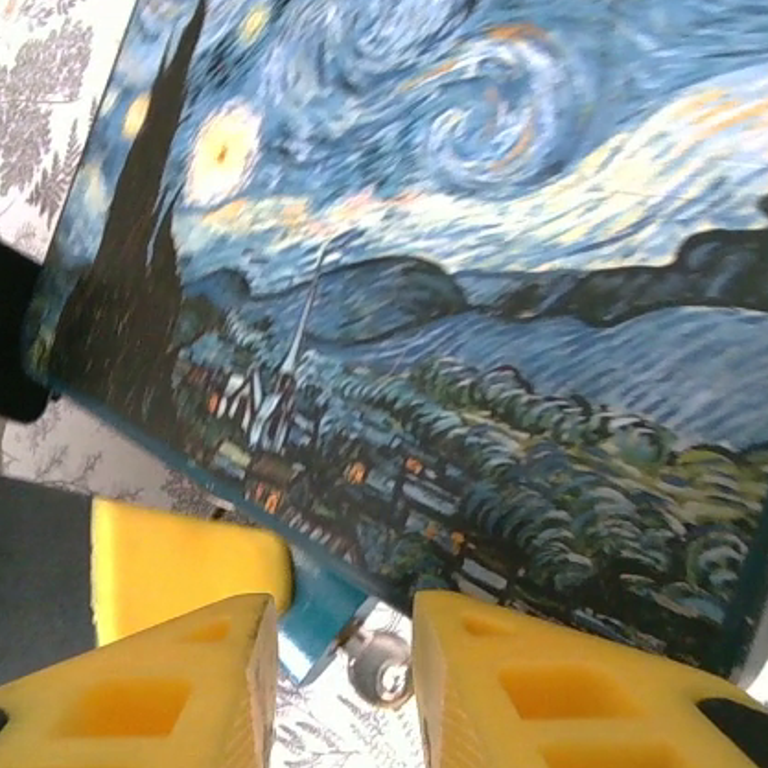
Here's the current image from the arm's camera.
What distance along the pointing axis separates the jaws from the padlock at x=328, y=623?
3 cm ahead.
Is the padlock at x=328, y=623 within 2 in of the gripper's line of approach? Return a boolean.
true
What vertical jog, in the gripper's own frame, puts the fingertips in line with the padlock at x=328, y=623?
It's 3 cm down in the gripper's frame.
